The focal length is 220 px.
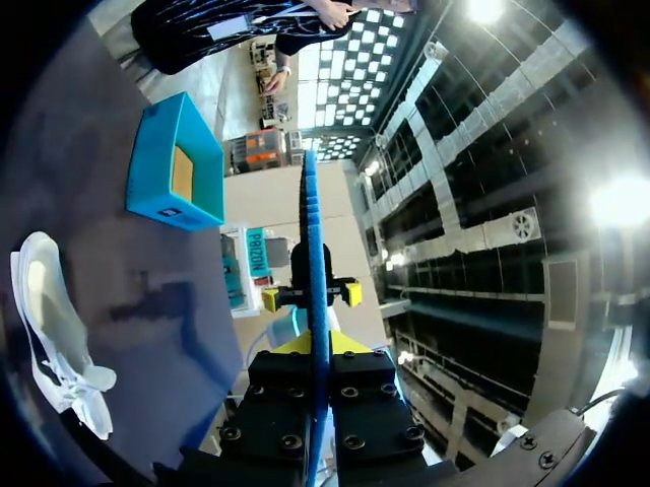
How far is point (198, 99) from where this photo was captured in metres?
2.11

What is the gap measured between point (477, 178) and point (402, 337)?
662.1cm

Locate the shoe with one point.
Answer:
(51,325)

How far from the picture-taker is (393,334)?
836.9cm

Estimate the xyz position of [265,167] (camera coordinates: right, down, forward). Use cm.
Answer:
(-120.9, -169.8, 418.0)

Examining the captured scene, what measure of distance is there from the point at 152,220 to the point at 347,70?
28.749 ft

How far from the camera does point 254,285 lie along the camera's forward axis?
5.807 feet

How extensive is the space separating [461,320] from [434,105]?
269.23 inches

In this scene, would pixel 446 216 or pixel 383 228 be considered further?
pixel 383 228

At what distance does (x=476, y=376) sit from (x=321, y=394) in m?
7.17

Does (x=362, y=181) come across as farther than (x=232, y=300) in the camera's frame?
Yes

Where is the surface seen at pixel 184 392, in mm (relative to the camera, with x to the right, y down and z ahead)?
(-376, 389, 391)

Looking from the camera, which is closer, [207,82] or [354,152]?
[207,82]

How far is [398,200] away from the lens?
7936 mm

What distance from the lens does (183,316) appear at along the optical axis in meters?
0.52

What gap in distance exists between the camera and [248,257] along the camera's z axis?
175.1 cm

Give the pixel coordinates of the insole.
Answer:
[310,224]

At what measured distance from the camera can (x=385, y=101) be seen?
292.83 inches

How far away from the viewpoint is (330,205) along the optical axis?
2.62 metres
